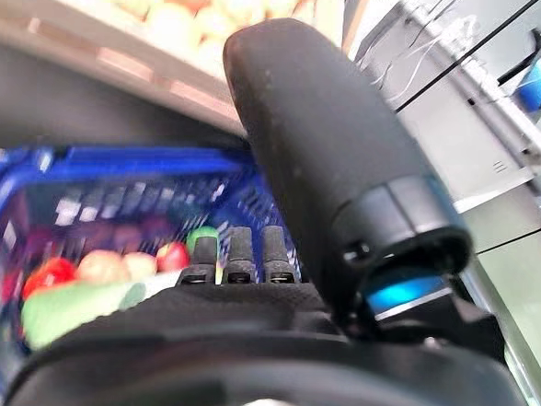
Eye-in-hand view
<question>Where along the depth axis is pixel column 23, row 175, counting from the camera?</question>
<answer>That's 28.0 centimeters.</answer>
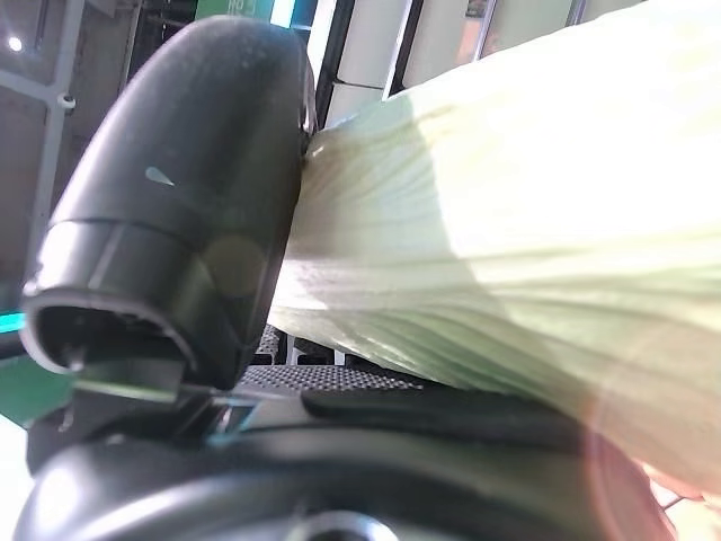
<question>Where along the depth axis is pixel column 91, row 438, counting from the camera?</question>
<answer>That's 4.7 centimeters.</answer>
